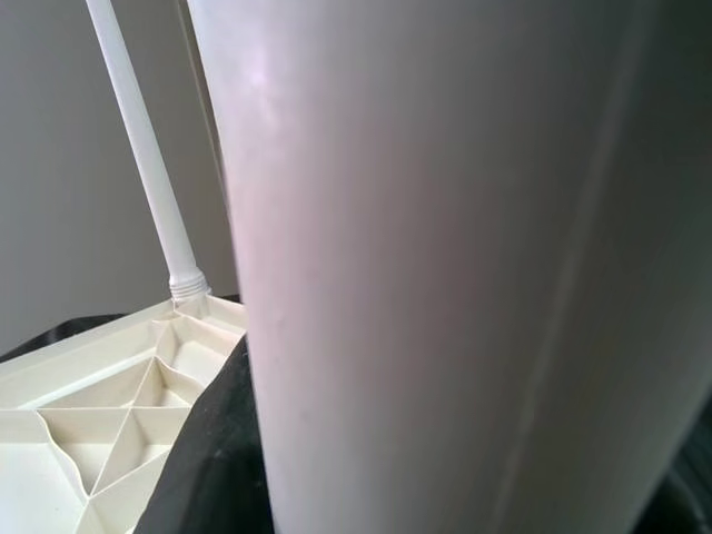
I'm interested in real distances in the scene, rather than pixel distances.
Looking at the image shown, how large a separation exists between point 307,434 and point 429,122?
43 mm

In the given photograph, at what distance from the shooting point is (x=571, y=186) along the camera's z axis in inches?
1.79

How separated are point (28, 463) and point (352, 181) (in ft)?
1.157

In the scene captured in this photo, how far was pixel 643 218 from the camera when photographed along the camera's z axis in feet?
0.157

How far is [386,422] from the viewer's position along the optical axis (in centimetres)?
5.6

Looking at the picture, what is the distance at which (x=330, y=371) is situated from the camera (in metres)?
0.057

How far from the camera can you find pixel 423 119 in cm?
4.5

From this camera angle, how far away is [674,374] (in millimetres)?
57

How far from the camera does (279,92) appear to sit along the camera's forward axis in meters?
0.049

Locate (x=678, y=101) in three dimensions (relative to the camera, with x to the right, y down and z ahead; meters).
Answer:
(0.031, -0.016, 0.044)

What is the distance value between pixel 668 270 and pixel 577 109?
23 mm

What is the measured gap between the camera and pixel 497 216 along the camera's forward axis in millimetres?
46

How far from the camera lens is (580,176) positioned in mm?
45

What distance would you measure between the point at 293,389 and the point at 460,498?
2.7 cm

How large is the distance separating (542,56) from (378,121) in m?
0.016

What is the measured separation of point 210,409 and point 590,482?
2.15 inches

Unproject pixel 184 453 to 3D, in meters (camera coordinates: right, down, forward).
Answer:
(-0.024, 0.026, 0.061)

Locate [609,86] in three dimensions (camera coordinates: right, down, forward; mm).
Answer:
(24, -17, 43)
